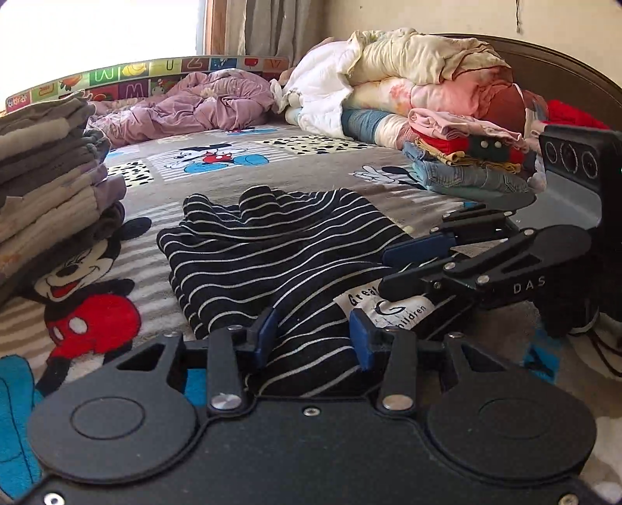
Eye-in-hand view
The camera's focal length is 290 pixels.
Prompt: what's the real distance the spot at pixel (x=345, y=163) to the Mickey Mouse blanket near (x=241, y=155)
[m] Just the number.
Response: 0.250

Prompt: How far away from the viewer does the black striped garment near (x=280, y=249) sit, in m? Just the number.
Response: 0.214

Prompt: how far away is the Mickey Mouse blanket near (x=241, y=155) from the camera in this shot
[m] Just the number.
Response: 0.658

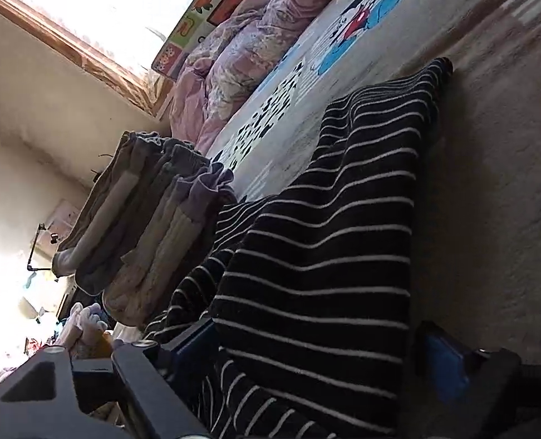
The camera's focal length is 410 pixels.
Prompt: what's the real distance the spot at pixel (x=254, y=180) to the spot at pixel (x=11, y=26)
[m] Just the number.
Response: 2.131

Prompt: How far away from the viewer does the spot at pixel (x=11, y=26) sit, in m? Just the number.
Response: 1.766

Prompt: how far away is the spot at pixel (x=512, y=168) from the camera in this shot
[m] Just the number.
Response: 0.156

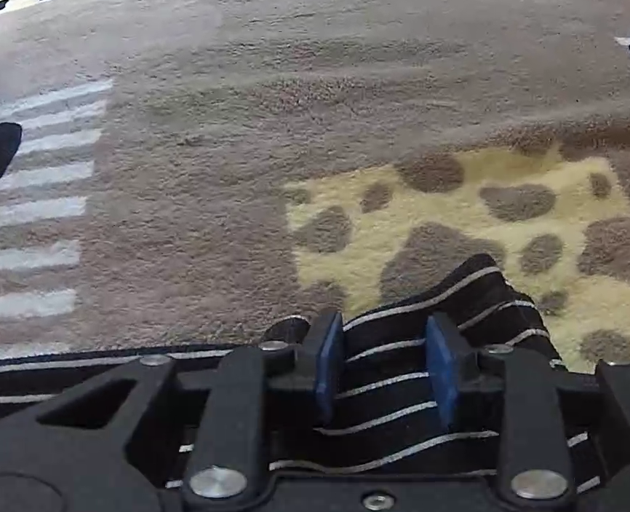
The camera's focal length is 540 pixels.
Prompt: what's the real distance the spot at pixel (x=273, y=119) to the cartoon-print blanket near (x=377, y=80)
[m] Just the number.
Response: 0.059

Prompt: How far away from the viewer does the cartoon-print blanket near (x=377, y=80) sit, in m? Just the number.
Response: 0.261

Prompt: how far away is the spot at pixel (x=262, y=237) from the camera in this shot
[m] Just the number.
Response: 0.199

